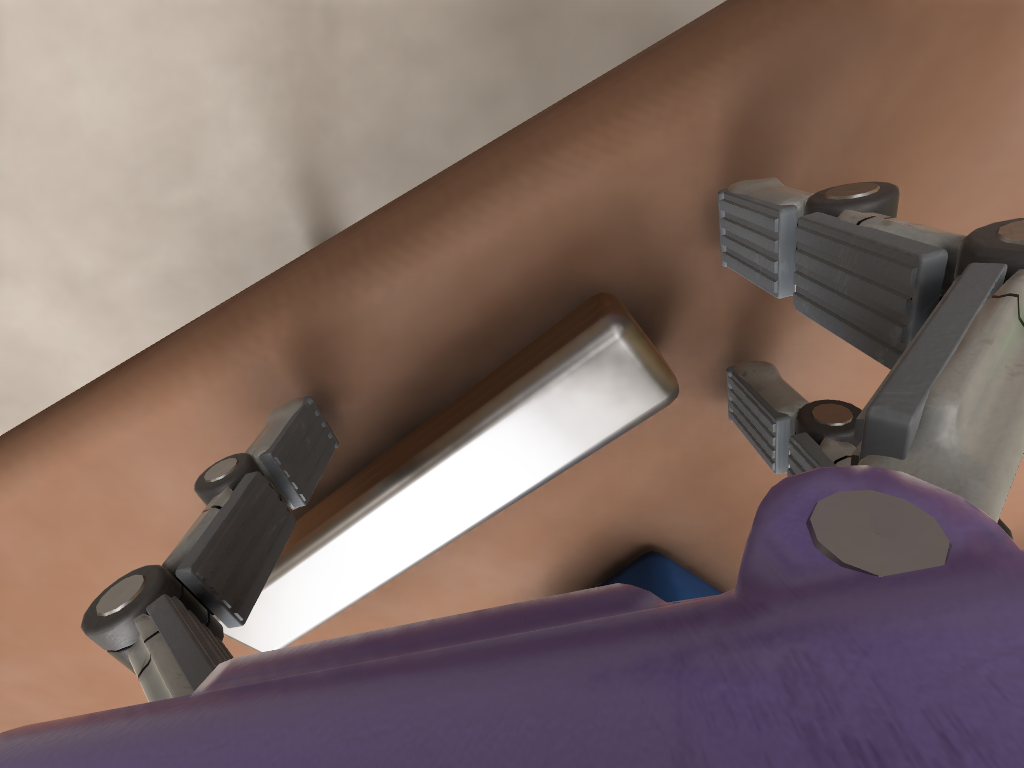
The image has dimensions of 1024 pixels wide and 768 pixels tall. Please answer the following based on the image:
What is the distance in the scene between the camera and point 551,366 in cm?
12.9

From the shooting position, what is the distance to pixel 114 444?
169 millimetres

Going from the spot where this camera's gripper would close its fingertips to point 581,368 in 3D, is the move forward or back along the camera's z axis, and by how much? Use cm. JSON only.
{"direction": "back", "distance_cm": 2.0}

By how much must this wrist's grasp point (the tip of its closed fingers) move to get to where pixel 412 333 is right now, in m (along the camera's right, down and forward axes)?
(-0.033, -0.012, 0.002)

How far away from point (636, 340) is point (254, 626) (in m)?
0.180

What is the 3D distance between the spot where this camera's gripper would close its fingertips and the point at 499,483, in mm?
36

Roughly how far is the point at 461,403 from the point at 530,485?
3.4 cm

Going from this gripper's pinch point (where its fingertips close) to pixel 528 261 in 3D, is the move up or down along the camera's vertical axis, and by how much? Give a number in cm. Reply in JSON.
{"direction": "up", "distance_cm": 3.2}

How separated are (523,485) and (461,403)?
33mm

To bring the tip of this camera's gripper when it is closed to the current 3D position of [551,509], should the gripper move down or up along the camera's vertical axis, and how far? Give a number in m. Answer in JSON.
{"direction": "down", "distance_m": 0.055}

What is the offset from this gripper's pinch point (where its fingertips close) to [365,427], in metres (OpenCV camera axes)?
(-0.053, 0.020, 0.020)

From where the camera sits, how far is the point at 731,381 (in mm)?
144

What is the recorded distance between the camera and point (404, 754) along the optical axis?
27mm

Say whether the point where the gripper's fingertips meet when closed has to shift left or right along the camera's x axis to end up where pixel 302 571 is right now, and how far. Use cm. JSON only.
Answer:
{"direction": "left", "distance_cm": 7.5}

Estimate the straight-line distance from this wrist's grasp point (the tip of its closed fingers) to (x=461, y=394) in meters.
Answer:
0.024

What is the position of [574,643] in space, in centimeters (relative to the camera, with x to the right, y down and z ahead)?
(0.4, 1.7, 3.0)

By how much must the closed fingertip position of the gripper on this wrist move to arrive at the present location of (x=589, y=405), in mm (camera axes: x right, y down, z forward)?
(21, 10, -14)

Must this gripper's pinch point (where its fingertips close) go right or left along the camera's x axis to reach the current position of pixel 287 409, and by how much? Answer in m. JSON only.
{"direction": "left", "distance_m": 0.069}

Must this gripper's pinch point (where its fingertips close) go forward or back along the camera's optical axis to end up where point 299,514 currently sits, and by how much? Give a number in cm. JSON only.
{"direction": "forward", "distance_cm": 4.1}

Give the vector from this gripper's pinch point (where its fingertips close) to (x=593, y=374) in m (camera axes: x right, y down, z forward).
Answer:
(0.021, 0.002, -0.019)
